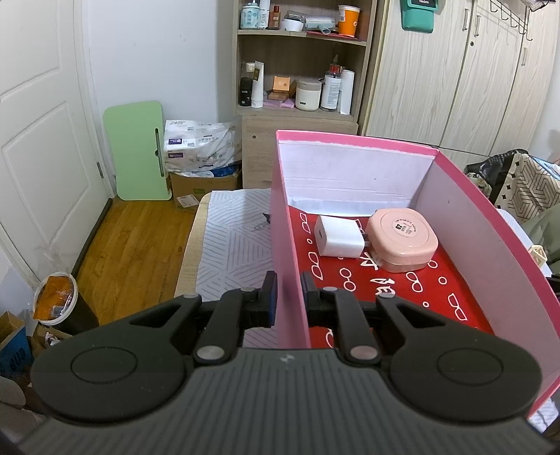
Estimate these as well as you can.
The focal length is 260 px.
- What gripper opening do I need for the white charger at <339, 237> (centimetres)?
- 5 cm
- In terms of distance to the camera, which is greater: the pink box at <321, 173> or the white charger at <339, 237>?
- the pink box
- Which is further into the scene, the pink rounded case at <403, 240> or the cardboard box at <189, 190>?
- the cardboard box
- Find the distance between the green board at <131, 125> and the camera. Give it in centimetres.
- 118 cm
